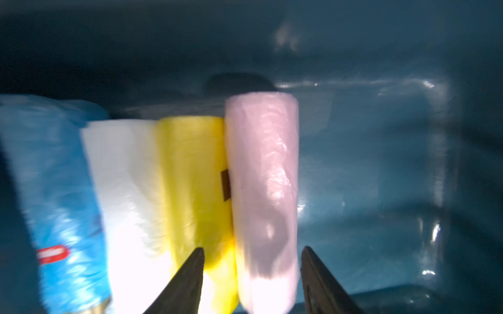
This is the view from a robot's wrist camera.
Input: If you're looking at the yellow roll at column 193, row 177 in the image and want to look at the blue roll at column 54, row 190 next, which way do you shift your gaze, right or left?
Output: left
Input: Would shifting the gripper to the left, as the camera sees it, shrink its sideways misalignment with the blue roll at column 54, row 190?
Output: yes
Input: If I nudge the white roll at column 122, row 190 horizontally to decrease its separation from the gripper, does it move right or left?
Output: right
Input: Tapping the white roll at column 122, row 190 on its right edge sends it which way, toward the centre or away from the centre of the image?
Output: away from the centre
